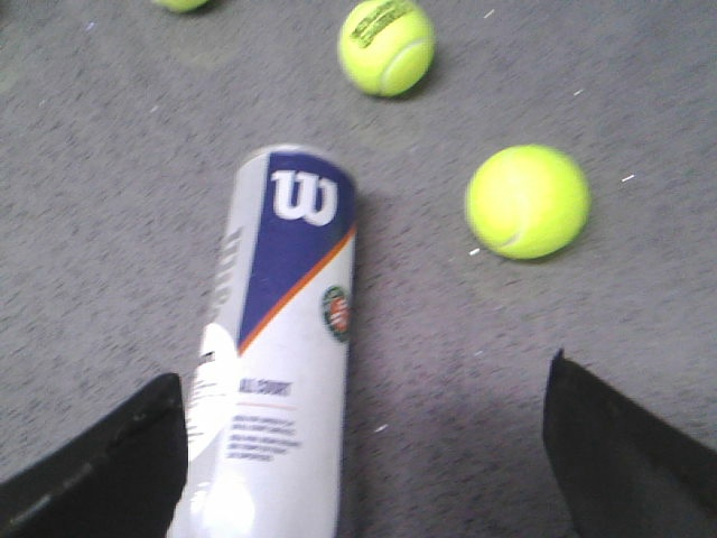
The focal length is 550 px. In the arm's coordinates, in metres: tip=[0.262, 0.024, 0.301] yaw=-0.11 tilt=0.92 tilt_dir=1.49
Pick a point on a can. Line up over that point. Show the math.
Can: at (264, 414)
Where the gripper would land: (389, 522)
Error right in the picture ≈ -0.050 m
Error up in the picture ≈ 0.035 m
Picture right, in the arm's axes = (cos(yaw), sin(yaw)) = (cos(-0.11), sin(-0.11)) = (0.994, -0.110)
Picture up, in the arm's axes = (-sin(yaw), cos(yaw)) = (0.110, 0.994)
Move = error right × picture right + error up × picture up = -0.050 × (0.994, -0.110) + 0.035 × (0.110, 0.994) = (-0.046, 0.040) m
New position = tip + move = (0.262, 0.024) + (-0.046, 0.040) = (0.216, 0.064) m
Length of the move = √((-0.046)² + 0.040²) = 0.061 m
Lined up before moving (within 0.02 m)? 0.061 ≥ 0.02, so no
